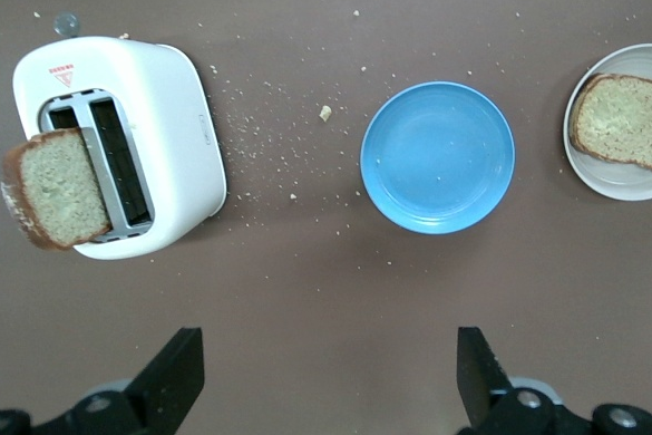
Operator: Measuring x from the photo's centre, increasing to the left, is the toaster's horizontal error negative or positive?
A) negative
B) positive
Robot: B)
Operator: To set a cup down as far from the blue plate at pixel (438,143) as possible, which side of the image should it go on, right or left?
A) left
B) right
Robot: A)
Operator: Should a rope on the toaster be pulled leftwards to centre it in the frame?
A) yes
B) no
Robot: B)
Operator: Which way must the camera pan, left or right, for the blue plate at pixel (438,143) to arrive at the middle of the frame?
A) right
B) left
Robot: A)
